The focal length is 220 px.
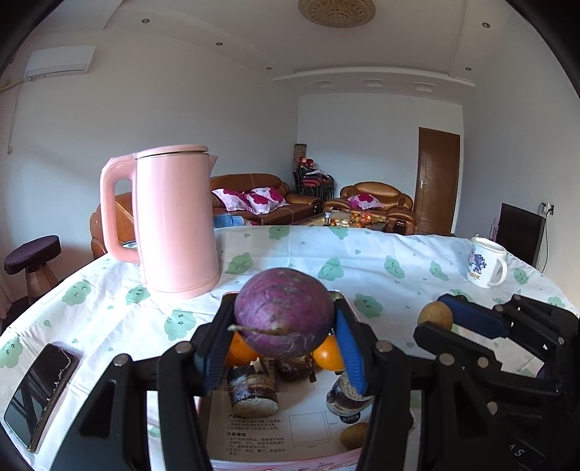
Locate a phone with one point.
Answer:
[40, 384]

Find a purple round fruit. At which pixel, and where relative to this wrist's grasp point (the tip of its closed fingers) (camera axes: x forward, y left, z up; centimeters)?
(283, 312), offset (-3.9, 0.0, 0.7)

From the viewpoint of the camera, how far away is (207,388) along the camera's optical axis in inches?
2.54

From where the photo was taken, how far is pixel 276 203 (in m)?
3.06

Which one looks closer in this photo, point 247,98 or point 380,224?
point 380,224

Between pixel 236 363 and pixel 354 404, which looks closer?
pixel 354 404

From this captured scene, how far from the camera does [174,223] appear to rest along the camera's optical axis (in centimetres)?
28.7

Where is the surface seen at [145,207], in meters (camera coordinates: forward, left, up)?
(0.268, 0.197, 0.057)

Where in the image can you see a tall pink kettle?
[174, 221]

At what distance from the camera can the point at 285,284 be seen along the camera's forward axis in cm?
10.0

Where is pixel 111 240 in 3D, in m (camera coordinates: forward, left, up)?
(0.261, 0.261, 0.012)

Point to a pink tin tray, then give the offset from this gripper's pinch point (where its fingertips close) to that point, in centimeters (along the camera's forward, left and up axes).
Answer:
(290, 431), offset (0.4, -0.5, -11.5)

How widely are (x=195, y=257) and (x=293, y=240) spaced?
212 mm

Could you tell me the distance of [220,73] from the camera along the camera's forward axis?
240.3cm

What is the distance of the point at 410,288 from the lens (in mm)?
356

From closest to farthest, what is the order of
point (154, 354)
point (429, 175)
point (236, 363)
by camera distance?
point (236, 363)
point (154, 354)
point (429, 175)

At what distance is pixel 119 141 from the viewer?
1.62 meters

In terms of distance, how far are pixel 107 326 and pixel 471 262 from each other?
0.70 meters

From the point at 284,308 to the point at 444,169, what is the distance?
460.7 cm

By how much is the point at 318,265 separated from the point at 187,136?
8.934ft

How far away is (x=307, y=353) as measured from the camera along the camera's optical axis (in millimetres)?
96
